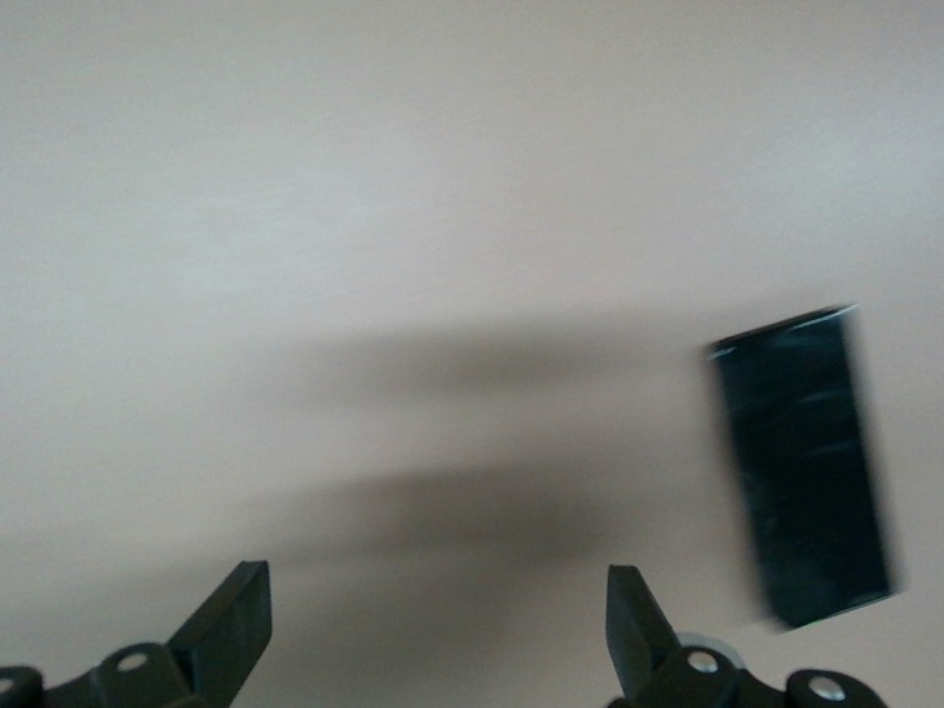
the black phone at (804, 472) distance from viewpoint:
277mm
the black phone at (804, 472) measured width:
64mm
